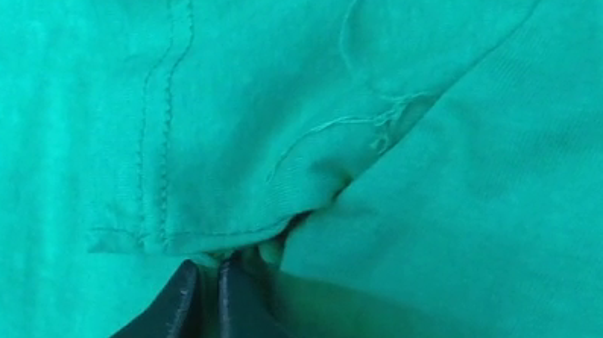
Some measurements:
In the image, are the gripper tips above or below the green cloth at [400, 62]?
below
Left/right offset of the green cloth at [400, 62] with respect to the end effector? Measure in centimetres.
right: 4.2
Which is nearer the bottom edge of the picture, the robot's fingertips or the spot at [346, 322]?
the spot at [346, 322]
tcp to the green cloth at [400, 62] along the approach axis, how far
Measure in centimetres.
2.2
